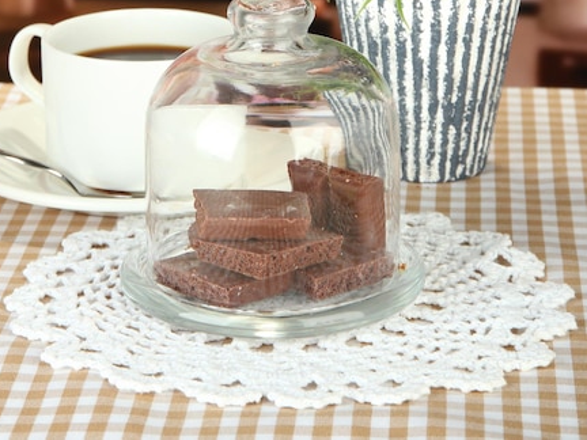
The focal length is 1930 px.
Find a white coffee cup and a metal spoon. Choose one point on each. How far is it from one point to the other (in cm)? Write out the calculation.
White coffee cup: at (103, 87), depth ≈ 91.6 cm
Metal spoon: at (33, 165), depth ≈ 94.5 cm
Offset in the image plane ≈ 5.4 cm
Depth offset = 94.5 - 91.6 = 2.9 cm
Distance = √(offset in the image plane² + depth offset²) = √(5.4² + 2.9²) = 6.1 cm
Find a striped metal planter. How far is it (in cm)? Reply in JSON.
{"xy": [439, 67], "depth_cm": 97.8}
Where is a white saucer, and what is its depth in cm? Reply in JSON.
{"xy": [22, 177], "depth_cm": 94.5}
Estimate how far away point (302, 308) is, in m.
0.79
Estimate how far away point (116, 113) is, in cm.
92.1
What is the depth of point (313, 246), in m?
0.79
